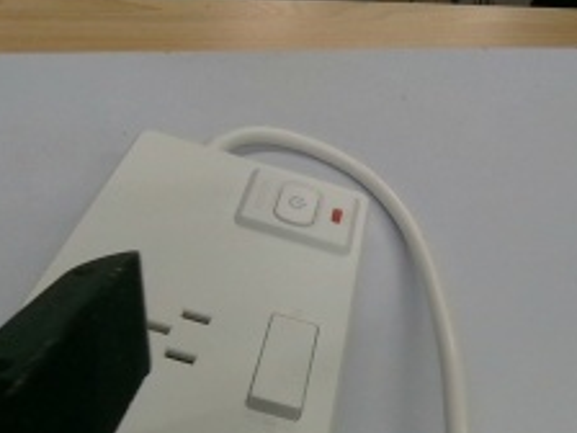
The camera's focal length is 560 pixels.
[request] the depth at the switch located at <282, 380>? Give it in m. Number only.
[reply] 0.144
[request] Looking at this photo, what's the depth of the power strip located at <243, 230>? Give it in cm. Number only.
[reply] 17.7
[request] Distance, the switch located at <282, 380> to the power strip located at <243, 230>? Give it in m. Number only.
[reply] 0.053
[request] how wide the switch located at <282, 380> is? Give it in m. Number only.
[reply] 0.013
